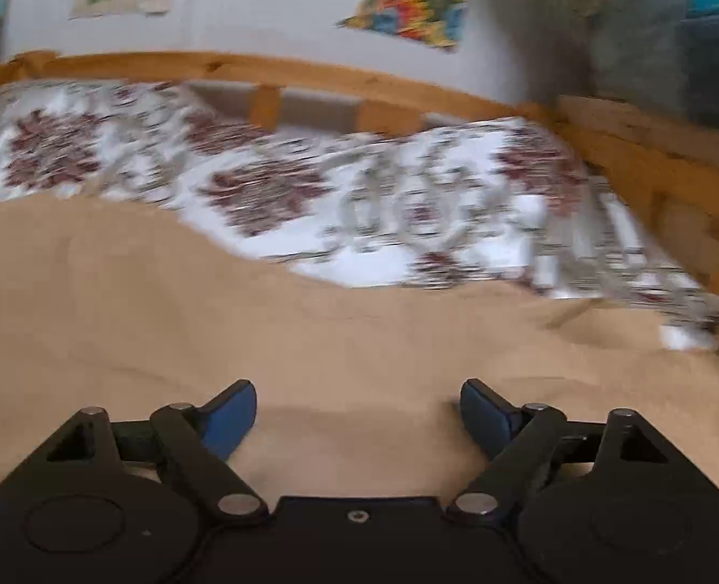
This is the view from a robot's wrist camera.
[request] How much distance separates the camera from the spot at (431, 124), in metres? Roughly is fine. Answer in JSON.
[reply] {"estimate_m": 0.73}
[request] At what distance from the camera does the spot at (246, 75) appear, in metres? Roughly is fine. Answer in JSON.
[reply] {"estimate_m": 0.67}
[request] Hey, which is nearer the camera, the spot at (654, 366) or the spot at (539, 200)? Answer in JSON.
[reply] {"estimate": "spot at (654, 366)"}
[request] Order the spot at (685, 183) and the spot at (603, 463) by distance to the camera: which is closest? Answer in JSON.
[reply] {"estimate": "spot at (603, 463)"}
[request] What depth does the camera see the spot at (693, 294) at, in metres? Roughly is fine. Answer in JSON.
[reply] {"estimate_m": 0.30}
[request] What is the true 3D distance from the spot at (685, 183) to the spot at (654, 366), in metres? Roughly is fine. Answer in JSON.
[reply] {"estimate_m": 0.37}
